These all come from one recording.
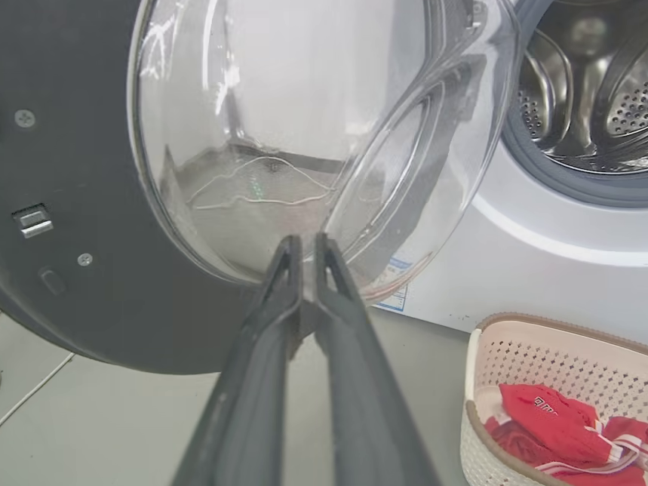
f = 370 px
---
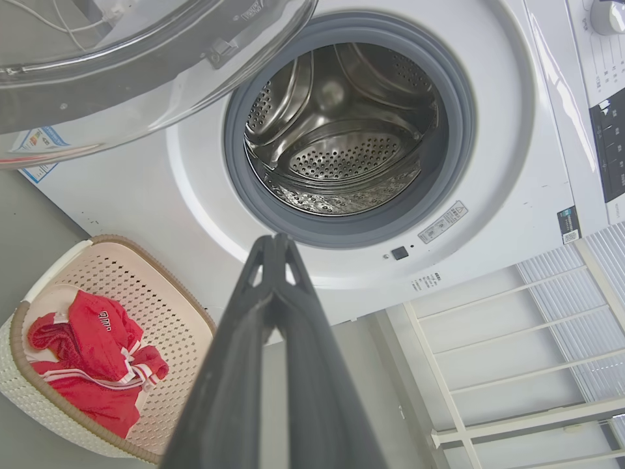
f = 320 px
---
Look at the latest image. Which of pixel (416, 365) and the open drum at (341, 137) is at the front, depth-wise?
The closer one is the open drum at (341, 137).
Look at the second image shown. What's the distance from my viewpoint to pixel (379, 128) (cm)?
It's 76 centimeters away.
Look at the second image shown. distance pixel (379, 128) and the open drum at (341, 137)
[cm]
Approximately 9 centimeters.
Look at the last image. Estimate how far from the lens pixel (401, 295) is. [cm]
It's 59 centimeters away.
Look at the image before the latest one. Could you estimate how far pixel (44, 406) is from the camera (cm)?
Approximately 61 centimeters.
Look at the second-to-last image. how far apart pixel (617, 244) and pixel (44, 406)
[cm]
Roughly 92 centimeters in a straight line.
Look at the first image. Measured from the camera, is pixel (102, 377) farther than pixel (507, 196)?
Yep
